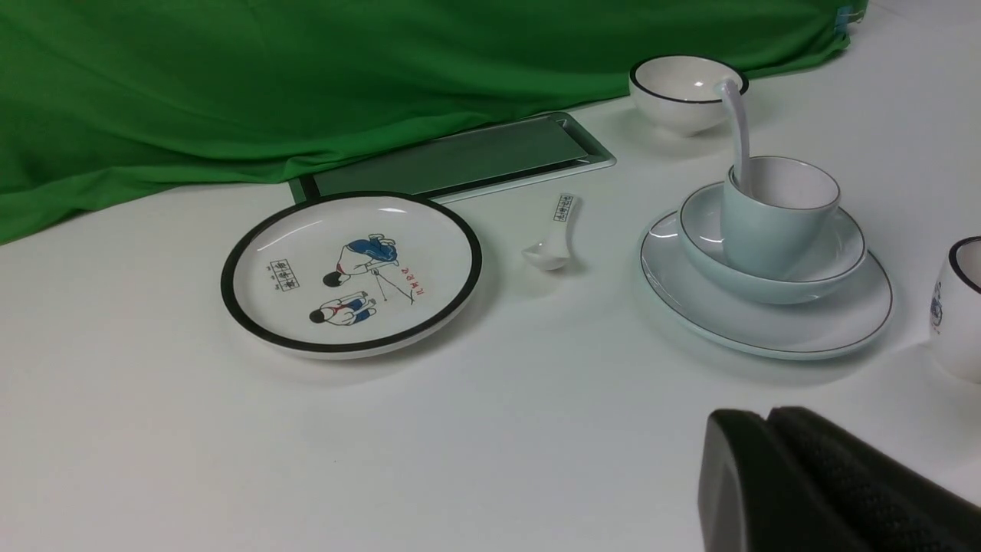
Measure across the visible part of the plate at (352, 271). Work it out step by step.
True size ≈ 18.7 cm
Edges: (221, 292), (481, 259)
Size in pixels = √((481 - 221)² + (292 - 259)²) = 262 px
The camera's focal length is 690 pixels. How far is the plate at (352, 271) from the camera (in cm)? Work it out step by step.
Distance = focal length × true size / size in pixels = 690 × 18.7 / 262 = 49.2 cm
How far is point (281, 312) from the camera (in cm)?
49.8
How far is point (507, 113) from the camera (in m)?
0.726
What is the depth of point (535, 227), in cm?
58.9
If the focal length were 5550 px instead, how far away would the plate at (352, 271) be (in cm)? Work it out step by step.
Distance = focal length × true size / size in pixels = 5550 × 18.7 / 262 = 396.1 cm
